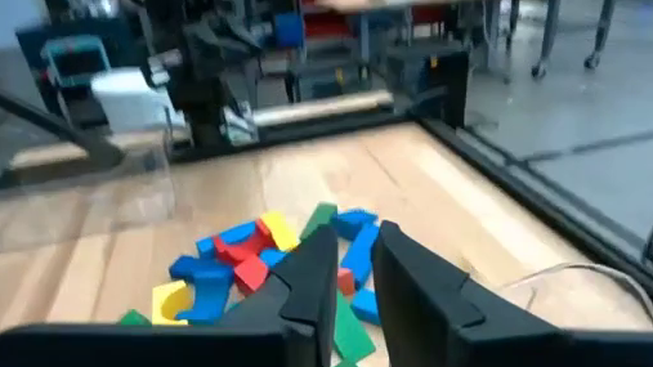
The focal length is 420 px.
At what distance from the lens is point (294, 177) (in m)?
0.619

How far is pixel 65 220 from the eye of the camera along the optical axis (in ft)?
1.669

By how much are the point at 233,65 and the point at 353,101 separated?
0.396 metres

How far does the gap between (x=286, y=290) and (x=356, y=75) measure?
2.940 m

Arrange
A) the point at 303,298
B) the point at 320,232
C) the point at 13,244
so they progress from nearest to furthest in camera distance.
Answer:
the point at 303,298 → the point at 320,232 → the point at 13,244

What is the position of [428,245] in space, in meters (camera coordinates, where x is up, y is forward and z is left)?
(-0.068, 0.462, -0.111)

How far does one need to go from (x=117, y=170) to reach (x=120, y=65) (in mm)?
2501

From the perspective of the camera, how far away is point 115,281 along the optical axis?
0.447 metres

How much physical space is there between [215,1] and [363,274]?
0.362 meters

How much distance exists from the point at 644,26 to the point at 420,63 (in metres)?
3.425

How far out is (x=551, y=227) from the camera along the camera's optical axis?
469 millimetres

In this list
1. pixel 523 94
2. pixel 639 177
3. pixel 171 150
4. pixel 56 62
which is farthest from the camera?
pixel 523 94

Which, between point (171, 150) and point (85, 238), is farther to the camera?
point (171, 150)

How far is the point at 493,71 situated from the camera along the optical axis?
3647mm

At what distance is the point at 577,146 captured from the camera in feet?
7.838

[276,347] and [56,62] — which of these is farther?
[56,62]

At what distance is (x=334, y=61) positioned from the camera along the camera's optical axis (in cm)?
302.9

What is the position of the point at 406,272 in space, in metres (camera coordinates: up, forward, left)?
(-0.017, 0.079, -0.015)

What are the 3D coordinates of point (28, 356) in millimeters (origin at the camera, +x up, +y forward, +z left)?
(-14, 35, 25)

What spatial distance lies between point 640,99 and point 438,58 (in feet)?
5.448

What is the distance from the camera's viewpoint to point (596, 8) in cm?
368.4

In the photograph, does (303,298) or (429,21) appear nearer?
(303,298)

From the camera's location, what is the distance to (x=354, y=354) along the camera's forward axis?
0.346 meters
